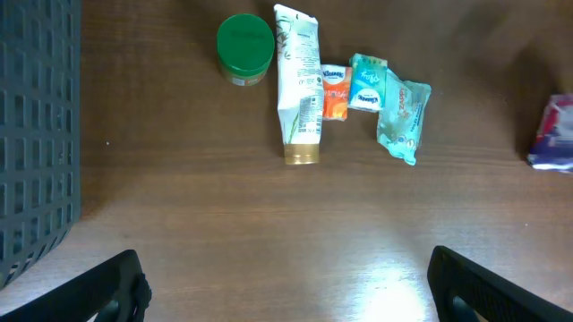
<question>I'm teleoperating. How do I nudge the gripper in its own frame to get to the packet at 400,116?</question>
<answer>6.3 inches to the right, 2.0 inches down, 12.9 inches forward</answer>
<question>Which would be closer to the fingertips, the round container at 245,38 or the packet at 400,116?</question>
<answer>round container</answer>
